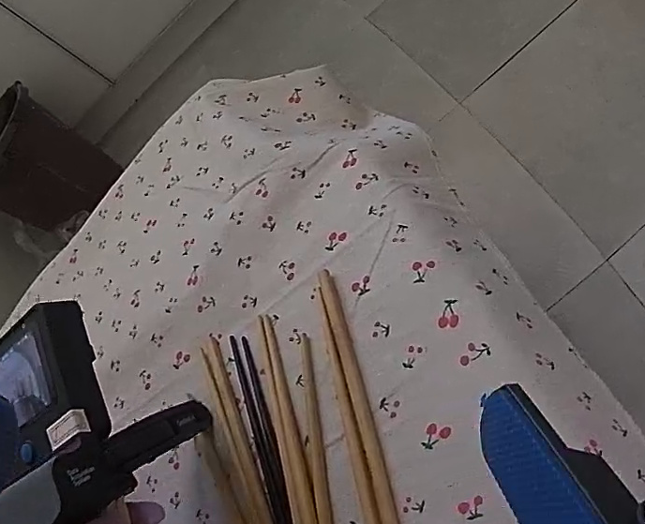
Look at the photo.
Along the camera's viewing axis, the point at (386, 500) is 28.9 cm out.
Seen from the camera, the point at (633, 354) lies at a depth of 47.8 cm.
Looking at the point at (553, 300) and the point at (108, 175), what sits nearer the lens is the point at (553, 300).
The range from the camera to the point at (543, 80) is 65.6 cm.
